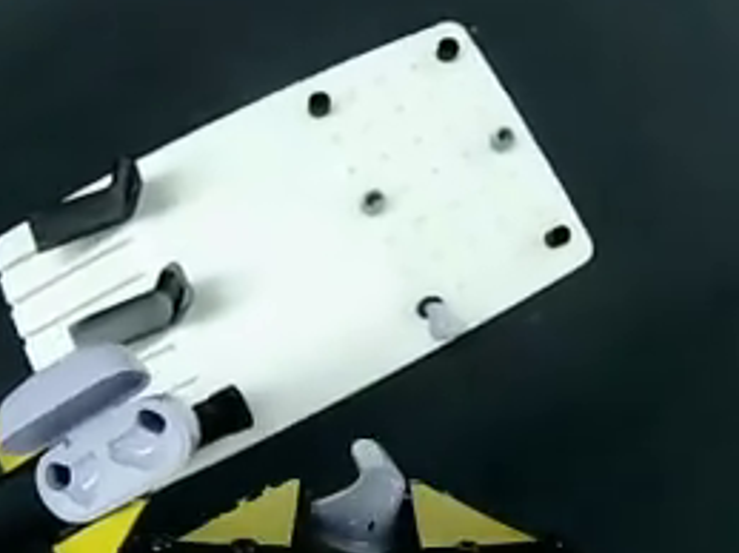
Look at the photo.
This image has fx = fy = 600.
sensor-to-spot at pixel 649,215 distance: 331 millimeters
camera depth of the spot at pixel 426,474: 301 millimeters
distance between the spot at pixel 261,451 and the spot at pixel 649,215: 257 millimeters
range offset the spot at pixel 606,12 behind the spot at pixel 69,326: 87 millimeters
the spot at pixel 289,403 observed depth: 293 millimeters
